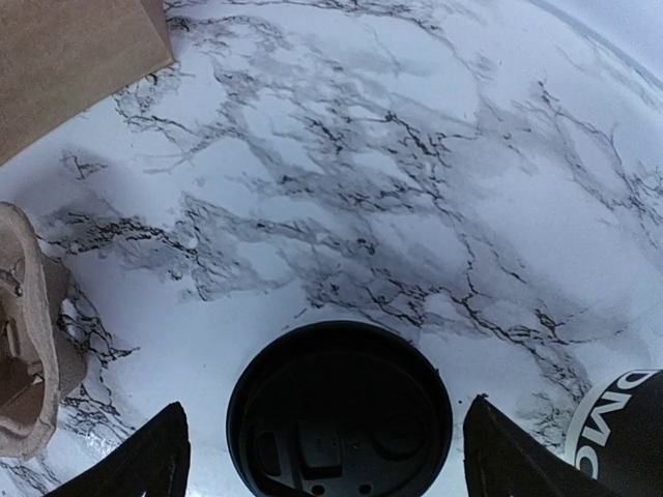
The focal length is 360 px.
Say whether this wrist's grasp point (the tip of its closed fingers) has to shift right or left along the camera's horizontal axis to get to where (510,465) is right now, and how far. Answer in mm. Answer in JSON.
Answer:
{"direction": "right", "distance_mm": 43}

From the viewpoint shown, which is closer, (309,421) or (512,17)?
(309,421)

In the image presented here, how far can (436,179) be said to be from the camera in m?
0.147

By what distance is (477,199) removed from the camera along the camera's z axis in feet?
0.477

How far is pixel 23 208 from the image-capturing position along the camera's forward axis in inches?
5.98

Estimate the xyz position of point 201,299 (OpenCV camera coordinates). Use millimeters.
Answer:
(-50, 22, 141)

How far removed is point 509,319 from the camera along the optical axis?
0.446 feet

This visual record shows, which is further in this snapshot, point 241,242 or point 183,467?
point 241,242

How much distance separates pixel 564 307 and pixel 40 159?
0.282 m

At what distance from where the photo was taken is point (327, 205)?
0.146m

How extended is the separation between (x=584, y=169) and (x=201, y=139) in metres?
0.191

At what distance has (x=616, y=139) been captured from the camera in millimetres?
150

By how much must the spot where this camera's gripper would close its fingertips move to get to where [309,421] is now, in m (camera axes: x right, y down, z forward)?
(-0.006, 0.010, 0.021)

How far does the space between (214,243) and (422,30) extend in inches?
5.96

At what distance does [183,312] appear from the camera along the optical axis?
14.0 cm

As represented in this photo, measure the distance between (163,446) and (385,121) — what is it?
14.9cm

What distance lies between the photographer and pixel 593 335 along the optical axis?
0.133 meters

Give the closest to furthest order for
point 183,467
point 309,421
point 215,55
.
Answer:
point 183,467, point 309,421, point 215,55

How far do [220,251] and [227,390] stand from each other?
0.058m

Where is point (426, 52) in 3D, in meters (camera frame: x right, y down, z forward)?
(0.053, -0.099, 0.160)

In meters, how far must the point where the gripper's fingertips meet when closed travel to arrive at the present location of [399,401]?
0.034

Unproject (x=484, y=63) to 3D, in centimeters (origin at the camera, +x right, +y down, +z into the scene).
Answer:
(8.5, -9.5, 15.8)

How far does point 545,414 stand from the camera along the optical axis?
0.127 metres

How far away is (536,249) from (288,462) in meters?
0.135

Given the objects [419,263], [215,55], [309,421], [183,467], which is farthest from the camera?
[215,55]

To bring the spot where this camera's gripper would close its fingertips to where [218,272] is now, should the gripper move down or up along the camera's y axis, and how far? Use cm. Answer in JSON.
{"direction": "up", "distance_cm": 4.1}
